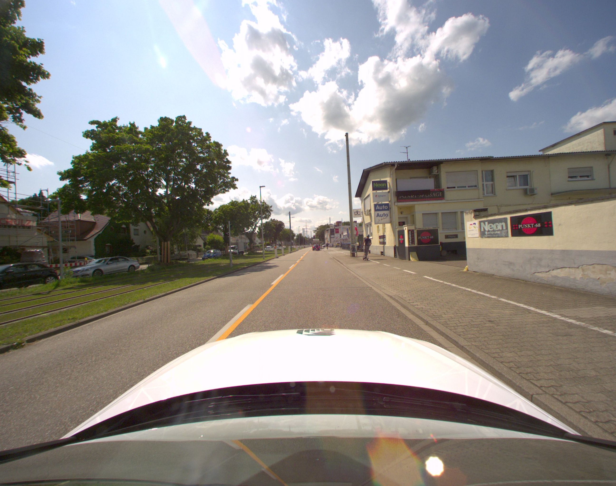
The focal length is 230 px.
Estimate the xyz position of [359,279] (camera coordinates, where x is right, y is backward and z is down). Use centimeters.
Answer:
(190, -927, 151)

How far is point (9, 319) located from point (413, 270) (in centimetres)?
1317

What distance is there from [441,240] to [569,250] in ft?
42.1

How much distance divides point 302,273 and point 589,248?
31.4 feet

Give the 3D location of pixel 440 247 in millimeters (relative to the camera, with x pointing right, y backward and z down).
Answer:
(9445, -17024, 462)

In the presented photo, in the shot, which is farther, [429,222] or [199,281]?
[429,222]

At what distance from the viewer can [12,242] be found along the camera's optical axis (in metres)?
22.0

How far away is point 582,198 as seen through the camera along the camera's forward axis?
5066 millimetres

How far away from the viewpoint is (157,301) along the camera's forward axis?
23.1 feet

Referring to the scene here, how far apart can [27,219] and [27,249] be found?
310cm

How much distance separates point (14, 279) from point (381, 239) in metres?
23.3

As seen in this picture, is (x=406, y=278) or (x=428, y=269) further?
(x=428, y=269)

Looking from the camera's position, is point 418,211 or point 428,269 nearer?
point 428,269

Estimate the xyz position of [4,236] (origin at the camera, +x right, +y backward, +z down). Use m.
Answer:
(-28.63, -21.42, -0.49)

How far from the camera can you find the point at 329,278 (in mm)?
9648

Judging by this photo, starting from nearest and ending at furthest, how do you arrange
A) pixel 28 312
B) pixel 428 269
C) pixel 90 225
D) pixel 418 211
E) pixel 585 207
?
pixel 585 207
pixel 28 312
pixel 428 269
pixel 418 211
pixel 90 225

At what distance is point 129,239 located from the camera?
36022 mm

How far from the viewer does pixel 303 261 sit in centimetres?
2058

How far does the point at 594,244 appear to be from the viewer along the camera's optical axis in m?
4.95

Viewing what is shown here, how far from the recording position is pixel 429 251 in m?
15.0

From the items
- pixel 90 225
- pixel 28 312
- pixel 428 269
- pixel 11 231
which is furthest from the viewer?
pixel 90 225

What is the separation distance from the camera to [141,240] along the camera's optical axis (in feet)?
127

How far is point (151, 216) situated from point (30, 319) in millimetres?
21250
